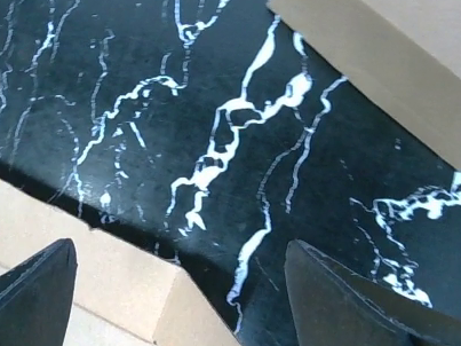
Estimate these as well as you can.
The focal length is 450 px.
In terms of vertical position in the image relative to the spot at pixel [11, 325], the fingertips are further up.
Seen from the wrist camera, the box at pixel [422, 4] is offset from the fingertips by 0.10 metres to the right.
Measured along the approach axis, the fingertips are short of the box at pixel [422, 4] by 0.10 metres.
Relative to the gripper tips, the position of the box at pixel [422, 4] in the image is higher.
